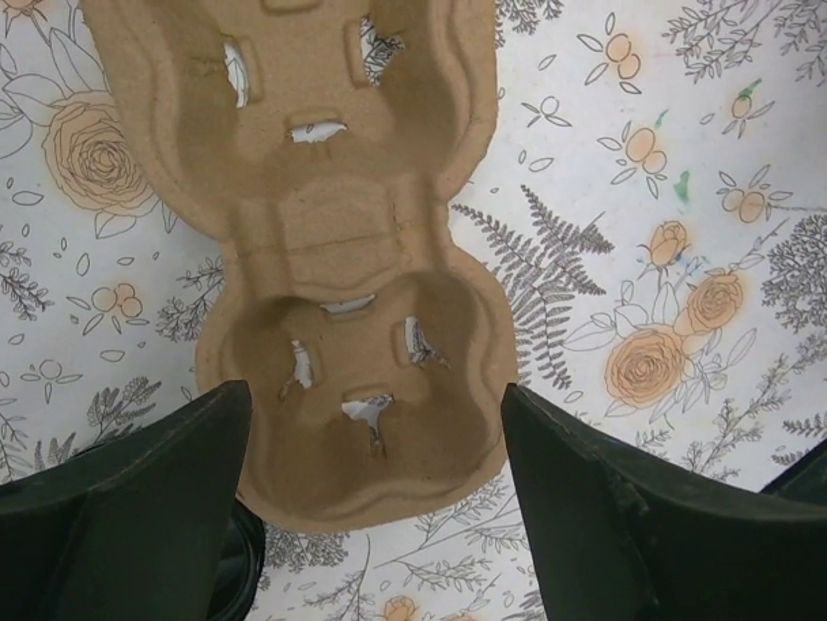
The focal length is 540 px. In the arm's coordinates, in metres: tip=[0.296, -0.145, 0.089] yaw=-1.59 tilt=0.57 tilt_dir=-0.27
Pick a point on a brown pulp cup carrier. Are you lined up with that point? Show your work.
Brown pulp cup carrier: at (332, 224)
Spot straight below the gripper: (351, 322)
Error right in the picture: about -0.010 m
Error up in the picture: about 0.044 m
Picture right, in the arm's axes = (cos(yaw), sin(yaw)) = (cos(-1.59), sin(-1.59)) = (-0.019, -1.000)
Picture up, in the arm's axes = (-sin(yaw), cos(yaw)) = (1.000, -0.019)
Move = error right * picture right + error up * picture up = -0.010 * (-0.019, -1.000) + 0.044 * (1.000, -0.019) = (0.044, 0.009) m
Goal = tip + move = (0.296, -0.145) + (0.044, 0.009) = (0.340, -0.136) m
Length of the move = sqrt(0.044^2 + 0.009^2) = 0.045 m
Lined up (within 0.02 m)? 0.045 >= 0.02, so no
